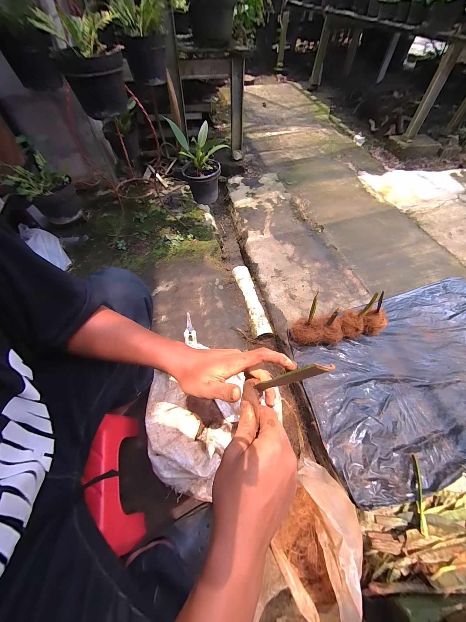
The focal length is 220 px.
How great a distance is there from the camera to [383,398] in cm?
72.9

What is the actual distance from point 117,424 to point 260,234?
1.056 meters

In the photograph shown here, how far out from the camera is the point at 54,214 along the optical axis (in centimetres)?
84.1

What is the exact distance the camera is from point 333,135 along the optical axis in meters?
1.954

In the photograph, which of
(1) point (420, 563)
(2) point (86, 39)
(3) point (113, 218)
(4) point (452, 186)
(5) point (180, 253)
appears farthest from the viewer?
(4) point (452, 186)

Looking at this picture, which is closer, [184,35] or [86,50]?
[86,50]

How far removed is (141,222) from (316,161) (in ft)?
4.560

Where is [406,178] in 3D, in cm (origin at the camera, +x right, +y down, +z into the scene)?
(117.9, -89.7, 150.4)

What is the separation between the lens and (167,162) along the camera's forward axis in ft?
5.246

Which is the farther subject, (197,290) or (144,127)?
(144,127)

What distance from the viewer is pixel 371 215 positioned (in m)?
1.307

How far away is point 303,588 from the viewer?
0.438 metres

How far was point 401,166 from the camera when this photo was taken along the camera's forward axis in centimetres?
166.3

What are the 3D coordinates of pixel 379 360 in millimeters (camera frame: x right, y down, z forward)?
(526, 178, 797)

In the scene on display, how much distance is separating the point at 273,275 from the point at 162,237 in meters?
0.633

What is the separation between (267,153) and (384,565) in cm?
225.6

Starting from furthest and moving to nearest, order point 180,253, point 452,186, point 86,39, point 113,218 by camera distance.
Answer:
point 452,186
point 113,218
point 180,253
point 86,39

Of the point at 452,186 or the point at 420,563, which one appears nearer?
the point at 420,563

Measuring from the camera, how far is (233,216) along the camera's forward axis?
1.387 m

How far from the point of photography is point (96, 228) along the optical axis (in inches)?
47.66

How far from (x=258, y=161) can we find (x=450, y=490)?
2.027 meters

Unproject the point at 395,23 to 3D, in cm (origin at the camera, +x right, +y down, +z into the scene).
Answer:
(114.6, -202.1, 156.0)

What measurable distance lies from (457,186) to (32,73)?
86.43 inches
